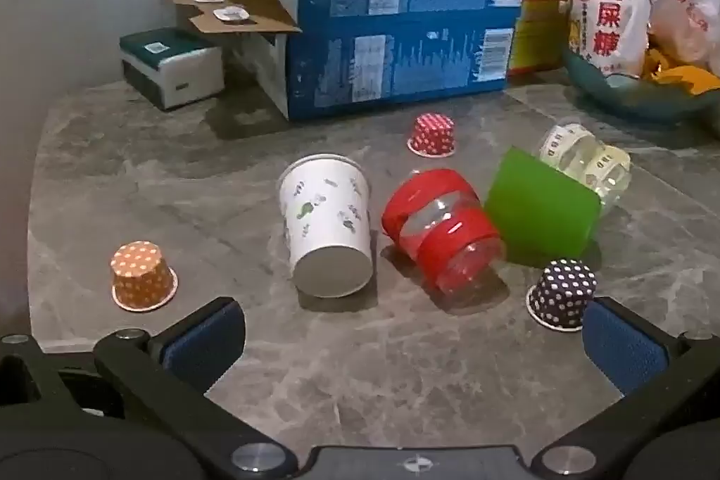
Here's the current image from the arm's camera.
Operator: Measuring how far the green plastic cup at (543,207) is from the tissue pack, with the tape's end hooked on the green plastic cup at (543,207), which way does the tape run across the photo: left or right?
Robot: Left
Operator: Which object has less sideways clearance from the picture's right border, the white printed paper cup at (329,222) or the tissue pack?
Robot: The white printed paper cup
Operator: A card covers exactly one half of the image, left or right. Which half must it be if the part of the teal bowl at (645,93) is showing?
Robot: Left
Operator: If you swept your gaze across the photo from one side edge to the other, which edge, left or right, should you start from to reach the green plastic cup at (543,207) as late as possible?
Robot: Left
